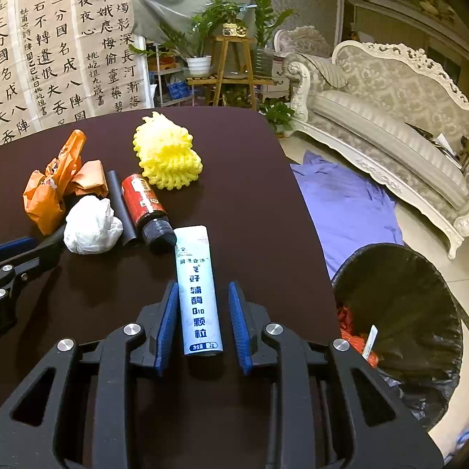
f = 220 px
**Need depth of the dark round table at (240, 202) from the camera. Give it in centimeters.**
17.8 cm

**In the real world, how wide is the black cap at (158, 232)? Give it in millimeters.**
19 mm

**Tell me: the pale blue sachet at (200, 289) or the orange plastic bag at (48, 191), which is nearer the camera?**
the pale blue sachet

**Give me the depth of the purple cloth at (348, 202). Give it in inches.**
41.9 in

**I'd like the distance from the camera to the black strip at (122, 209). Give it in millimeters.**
161 mm

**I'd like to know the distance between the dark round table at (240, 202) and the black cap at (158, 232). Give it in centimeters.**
7.5 cm

